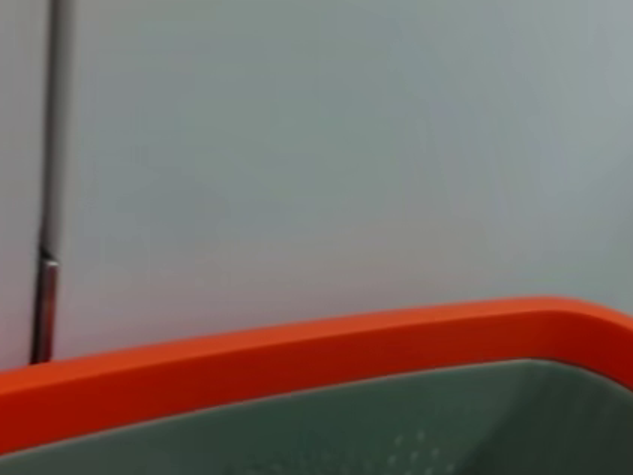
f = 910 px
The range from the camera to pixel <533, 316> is 33.5 centimetres.
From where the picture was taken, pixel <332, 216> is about 30.1 centimetres away.
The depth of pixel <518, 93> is 32.7 centimetres.
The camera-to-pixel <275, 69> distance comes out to 25.8 centimetres.
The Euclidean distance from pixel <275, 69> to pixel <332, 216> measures 6.1 centimetres.
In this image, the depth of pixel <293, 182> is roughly 28.3 centimetres.
